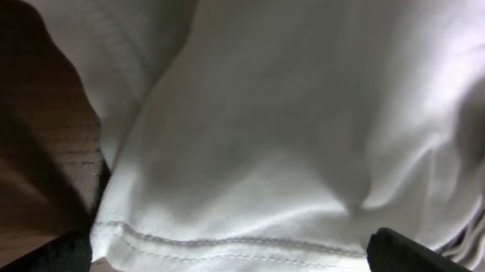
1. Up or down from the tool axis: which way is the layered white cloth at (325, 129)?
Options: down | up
up
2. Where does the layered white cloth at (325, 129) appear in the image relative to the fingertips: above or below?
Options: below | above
above
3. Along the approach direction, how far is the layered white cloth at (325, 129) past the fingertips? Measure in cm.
1.7 cm
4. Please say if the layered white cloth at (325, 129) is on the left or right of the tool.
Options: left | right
right
